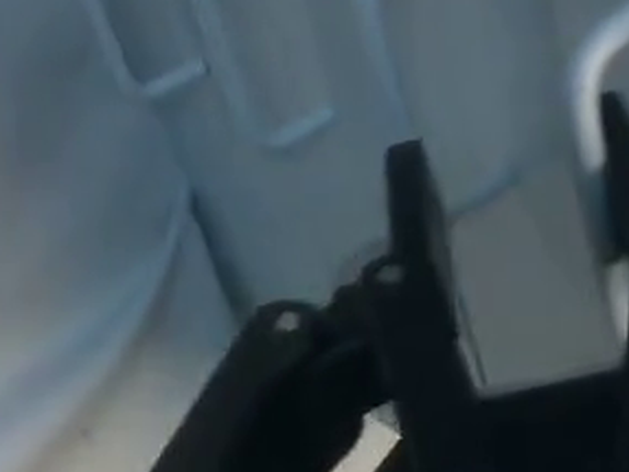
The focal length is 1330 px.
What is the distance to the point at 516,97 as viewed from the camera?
29.7 centimetres

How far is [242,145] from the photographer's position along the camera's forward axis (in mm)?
452

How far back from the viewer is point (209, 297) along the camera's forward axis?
532mm

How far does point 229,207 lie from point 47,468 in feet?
0.41

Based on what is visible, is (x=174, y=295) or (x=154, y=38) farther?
(x=174, y=295)

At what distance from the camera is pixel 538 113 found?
0.29 meters

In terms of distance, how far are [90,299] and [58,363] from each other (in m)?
0.03

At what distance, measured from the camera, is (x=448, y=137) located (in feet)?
1.09

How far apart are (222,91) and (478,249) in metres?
0.12

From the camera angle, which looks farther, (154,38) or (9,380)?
(9,380)

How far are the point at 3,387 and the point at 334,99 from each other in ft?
0.65

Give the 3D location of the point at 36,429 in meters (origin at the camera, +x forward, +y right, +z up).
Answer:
(0.508, -0.107, -0.074)

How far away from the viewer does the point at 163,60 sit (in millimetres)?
449

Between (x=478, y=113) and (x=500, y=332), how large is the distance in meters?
0.08

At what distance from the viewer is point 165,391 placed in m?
0.54

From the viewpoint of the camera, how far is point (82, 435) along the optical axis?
522mm

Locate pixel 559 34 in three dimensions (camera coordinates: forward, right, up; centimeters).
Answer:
(27.1, 4.9, 4.0)

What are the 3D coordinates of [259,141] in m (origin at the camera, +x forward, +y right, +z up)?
(0.415, -0.017, 0.029)

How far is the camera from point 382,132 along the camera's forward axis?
35.9cm

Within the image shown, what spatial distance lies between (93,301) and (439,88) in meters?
0.23

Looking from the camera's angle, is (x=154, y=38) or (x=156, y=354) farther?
(x=156, y=354)
